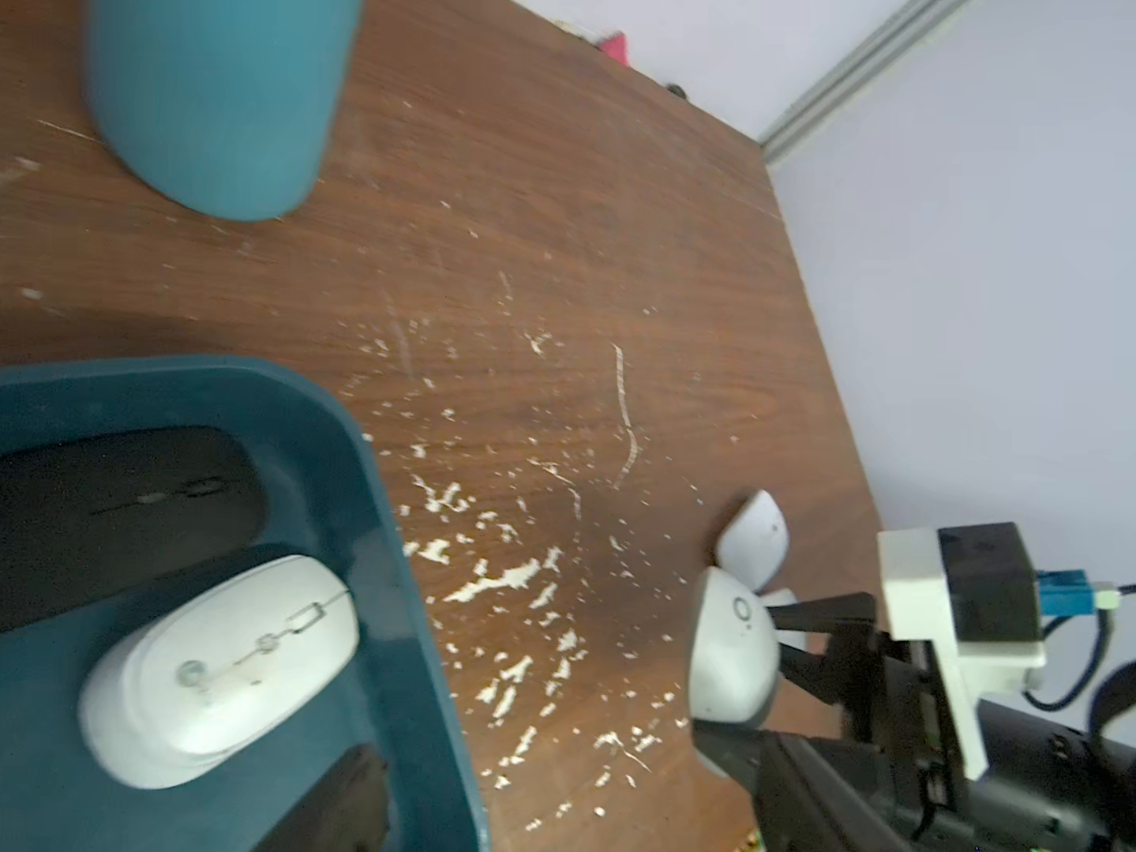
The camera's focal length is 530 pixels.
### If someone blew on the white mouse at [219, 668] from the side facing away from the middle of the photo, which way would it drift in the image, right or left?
right

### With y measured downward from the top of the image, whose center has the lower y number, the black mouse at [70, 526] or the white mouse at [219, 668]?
the black mouse

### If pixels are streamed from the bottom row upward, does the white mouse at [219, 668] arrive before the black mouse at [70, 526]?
yes

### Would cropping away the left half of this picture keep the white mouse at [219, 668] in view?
no

